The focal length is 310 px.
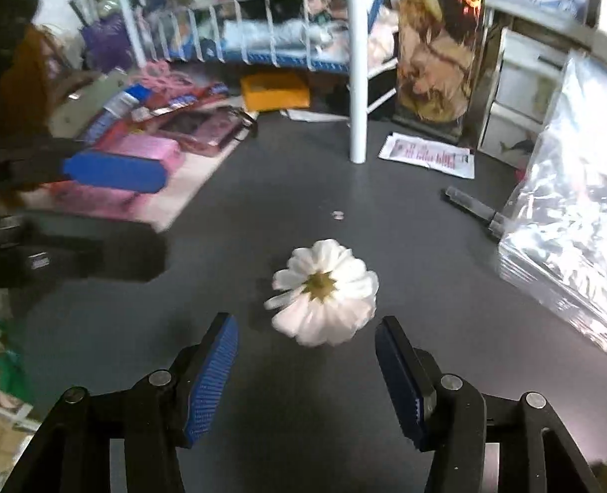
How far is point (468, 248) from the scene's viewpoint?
0.183m

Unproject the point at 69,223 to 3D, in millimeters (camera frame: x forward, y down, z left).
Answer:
(234, -22, 226)

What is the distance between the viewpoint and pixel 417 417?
0.067m

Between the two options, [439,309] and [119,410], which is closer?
[119,410]

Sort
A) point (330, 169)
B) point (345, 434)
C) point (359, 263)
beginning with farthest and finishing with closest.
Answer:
point (330, 169) > point (359, 263) > point (345, 434)

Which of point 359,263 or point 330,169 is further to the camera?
point 330,169

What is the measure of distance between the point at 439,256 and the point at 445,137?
146 mm

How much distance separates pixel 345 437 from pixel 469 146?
0.264m

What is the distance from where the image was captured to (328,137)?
0.904ft

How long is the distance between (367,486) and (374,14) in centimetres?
30.5

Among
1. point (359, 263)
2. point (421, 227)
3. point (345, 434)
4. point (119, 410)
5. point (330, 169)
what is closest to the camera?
point (119, 410)

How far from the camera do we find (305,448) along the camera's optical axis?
0.396 ft

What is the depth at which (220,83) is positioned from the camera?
1.045ft

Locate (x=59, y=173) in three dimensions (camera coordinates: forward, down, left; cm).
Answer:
(10.2, -3.2, 10.9)

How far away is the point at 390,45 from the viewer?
0.218 m

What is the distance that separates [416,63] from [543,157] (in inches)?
5.91

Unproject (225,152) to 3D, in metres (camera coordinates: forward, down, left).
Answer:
(0.275, -0.088, 0.074)

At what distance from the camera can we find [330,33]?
196mm

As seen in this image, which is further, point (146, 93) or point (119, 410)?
point (146, 93)

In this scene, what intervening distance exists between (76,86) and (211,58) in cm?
20.6

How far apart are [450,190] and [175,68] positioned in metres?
0.352

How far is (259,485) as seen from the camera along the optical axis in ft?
0.360

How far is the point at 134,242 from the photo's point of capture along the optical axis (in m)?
0.214
